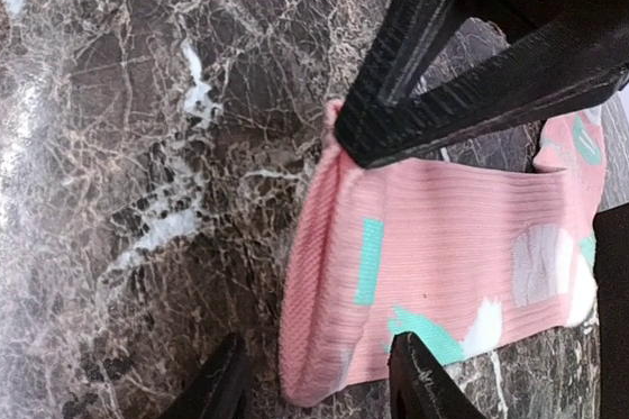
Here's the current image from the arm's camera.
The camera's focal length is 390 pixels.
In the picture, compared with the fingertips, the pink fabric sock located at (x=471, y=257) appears higher.
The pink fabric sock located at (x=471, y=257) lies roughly 86 millimeters from the fingertips.
